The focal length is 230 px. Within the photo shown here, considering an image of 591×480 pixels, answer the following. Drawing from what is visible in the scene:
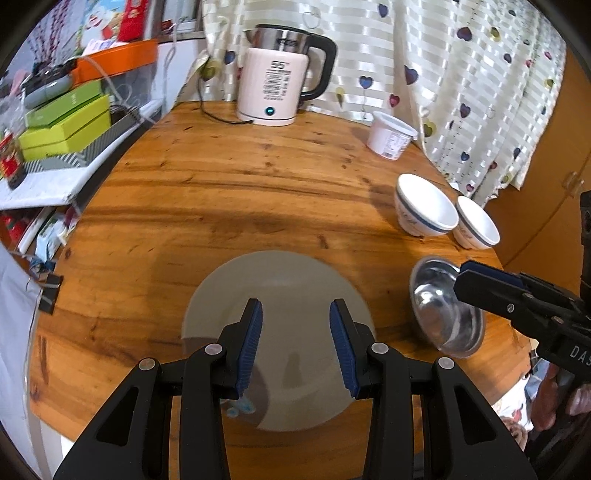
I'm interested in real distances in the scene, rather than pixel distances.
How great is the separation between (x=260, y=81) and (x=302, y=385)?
508mm

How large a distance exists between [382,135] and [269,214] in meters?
0.350

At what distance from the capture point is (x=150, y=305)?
0.584 ft

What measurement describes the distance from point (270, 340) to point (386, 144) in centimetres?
47.0

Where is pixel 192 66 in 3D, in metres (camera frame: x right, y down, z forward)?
(-0.263, -0.472, 0.406)

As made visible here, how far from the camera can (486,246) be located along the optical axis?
282mm

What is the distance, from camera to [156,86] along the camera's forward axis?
1.591 feet

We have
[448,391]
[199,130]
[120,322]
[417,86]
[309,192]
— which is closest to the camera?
[448,391]

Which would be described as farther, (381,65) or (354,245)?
(381,65)

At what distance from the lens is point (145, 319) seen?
0.552 ft

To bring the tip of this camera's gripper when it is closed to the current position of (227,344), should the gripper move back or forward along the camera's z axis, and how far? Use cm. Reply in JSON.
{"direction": "back", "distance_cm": 4.8}

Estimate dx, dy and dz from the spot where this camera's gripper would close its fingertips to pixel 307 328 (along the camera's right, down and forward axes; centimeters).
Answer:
(1.3, 3.8, 6.4)

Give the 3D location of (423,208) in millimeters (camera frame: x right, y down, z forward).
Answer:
(207, -63, 318)

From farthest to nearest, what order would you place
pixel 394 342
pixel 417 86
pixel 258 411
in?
pixel 417 86 > pixel 394 342 > pixel 258 411

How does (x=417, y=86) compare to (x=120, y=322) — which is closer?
(x=120, y=322)

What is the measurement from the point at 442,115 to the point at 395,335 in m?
0.779

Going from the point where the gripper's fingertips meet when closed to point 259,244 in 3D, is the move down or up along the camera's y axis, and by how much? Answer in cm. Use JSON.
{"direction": "up", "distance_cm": 3.8}

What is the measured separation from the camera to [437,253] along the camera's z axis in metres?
0.308

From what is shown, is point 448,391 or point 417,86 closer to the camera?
point 448,391

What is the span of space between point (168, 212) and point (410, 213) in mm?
308

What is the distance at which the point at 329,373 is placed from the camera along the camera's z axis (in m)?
0.167

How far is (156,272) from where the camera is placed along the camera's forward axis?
0.652 feet

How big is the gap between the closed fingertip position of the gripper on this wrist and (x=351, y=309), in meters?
0.076

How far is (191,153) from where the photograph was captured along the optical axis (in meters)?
0.334

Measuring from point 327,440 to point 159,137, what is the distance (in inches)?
20.92

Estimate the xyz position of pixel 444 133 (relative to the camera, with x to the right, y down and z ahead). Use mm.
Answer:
(548, -415, 611)

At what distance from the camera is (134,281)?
0.186m
